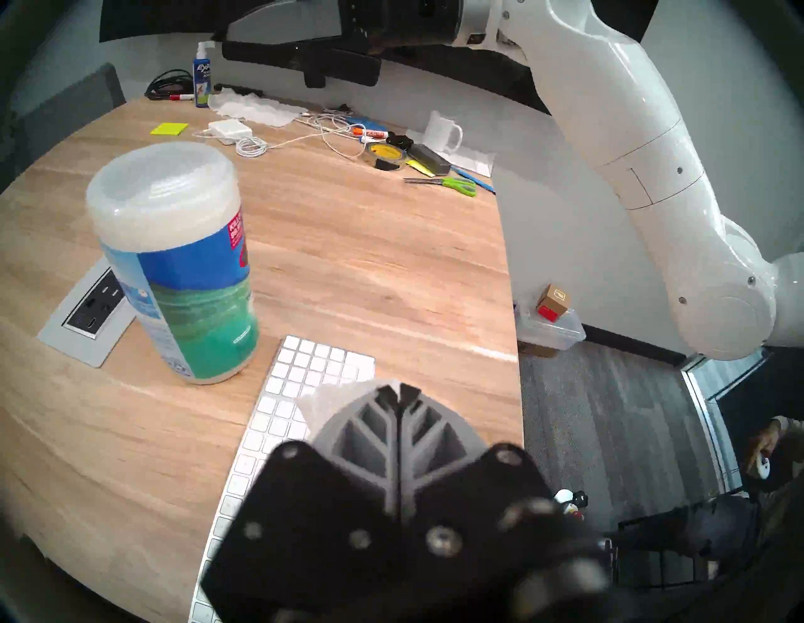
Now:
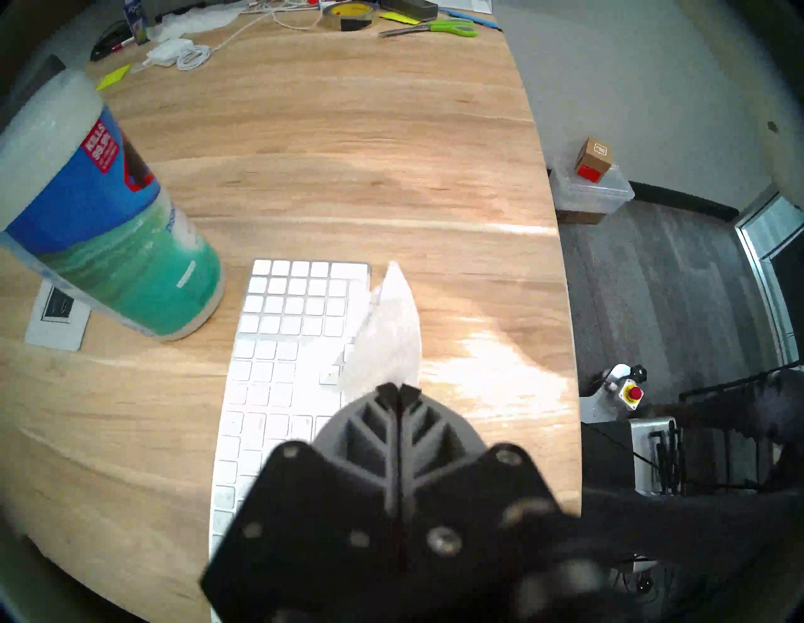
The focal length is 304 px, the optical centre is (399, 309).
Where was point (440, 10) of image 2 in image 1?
[452, 168]
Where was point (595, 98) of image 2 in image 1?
[561, 252]
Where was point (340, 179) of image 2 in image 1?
[362, 288]
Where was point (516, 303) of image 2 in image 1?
[483, 409]
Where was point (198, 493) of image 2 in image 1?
[198, 523]
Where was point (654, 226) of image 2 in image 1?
[603, 366]
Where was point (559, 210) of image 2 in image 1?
[520, 341]
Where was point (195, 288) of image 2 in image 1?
[243, 347]
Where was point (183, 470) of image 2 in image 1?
[186, 499]
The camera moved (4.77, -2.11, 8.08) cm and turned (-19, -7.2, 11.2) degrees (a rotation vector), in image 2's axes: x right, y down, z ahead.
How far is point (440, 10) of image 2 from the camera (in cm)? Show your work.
In image 1: (452, 168)
Lens distortion: too large to triangulate
Depth by eye ≈ 55.3 cm
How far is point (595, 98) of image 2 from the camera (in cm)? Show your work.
In image 1: (561, 252)
Lens distortion: too large to triangulate
Depth by eye ≈ 92.9 cm
